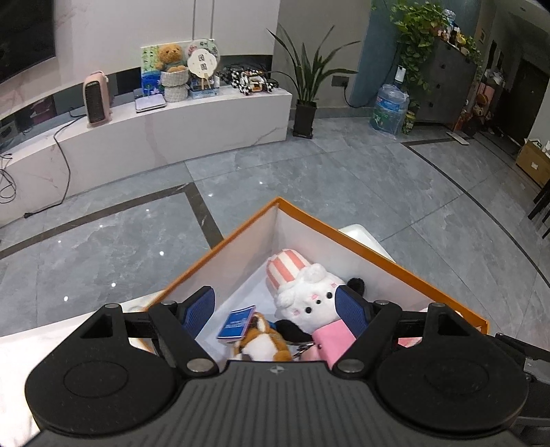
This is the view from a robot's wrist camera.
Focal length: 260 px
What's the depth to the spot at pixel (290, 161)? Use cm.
134.0 centimetres
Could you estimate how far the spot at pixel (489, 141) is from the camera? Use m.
2.790 metres
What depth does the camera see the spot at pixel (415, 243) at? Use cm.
102.0 centimetres
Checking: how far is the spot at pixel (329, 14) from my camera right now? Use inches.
48.2 inches
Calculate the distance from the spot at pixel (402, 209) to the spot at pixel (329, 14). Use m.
1.349 metres
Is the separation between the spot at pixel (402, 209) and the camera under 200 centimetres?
yes
